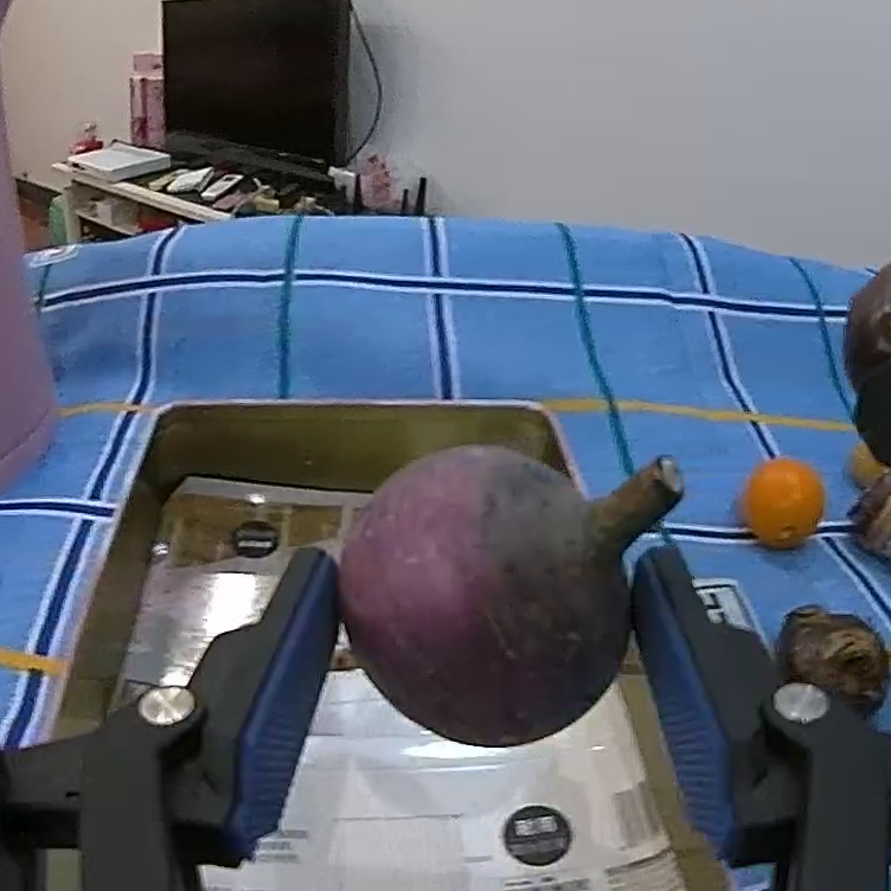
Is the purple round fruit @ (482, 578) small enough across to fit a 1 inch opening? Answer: no
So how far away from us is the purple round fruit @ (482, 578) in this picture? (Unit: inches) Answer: The camera is 4 inches from the purple round fruit @ (482, 578).
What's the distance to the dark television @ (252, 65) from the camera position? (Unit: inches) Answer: That's 68 inches.
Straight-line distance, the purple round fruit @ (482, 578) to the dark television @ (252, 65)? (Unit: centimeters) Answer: Around 194 centimeters.
